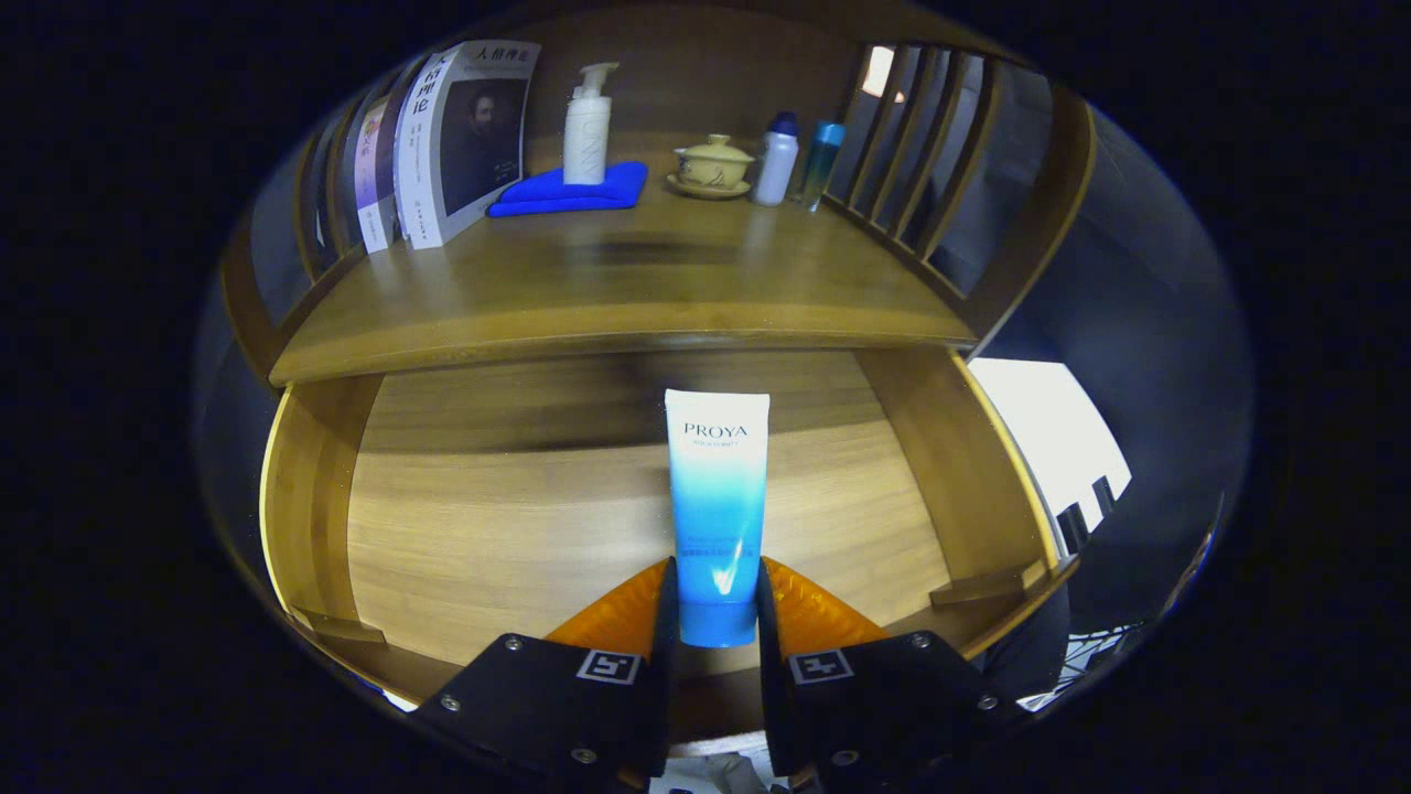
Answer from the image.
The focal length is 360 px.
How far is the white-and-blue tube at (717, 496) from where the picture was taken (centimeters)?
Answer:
12.0 cm.
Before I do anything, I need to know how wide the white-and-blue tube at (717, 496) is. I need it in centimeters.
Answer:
3.1 cm.
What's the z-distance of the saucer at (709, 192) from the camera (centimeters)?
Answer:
28.3 cm.
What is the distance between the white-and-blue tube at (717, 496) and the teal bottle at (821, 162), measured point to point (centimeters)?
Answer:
39.9 cm.
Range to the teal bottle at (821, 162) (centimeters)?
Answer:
28.8 cm.
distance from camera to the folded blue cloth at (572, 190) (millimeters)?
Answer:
239 mm.
